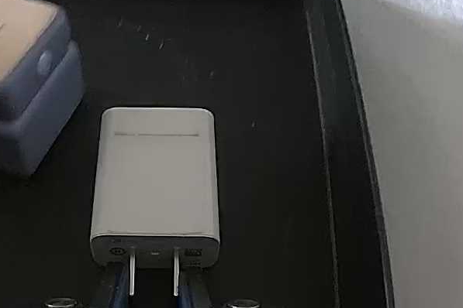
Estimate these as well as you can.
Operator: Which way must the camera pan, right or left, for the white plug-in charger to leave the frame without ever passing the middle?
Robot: right
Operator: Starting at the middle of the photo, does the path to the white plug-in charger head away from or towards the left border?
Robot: towards
